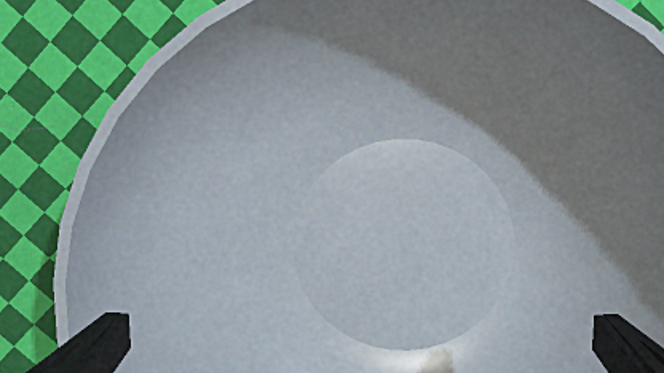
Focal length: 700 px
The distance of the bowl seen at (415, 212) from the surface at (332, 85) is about 5.0 centimetres.
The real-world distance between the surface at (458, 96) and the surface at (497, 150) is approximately 2.2 centimetres.
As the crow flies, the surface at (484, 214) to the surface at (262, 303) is 7.8 centimetres.
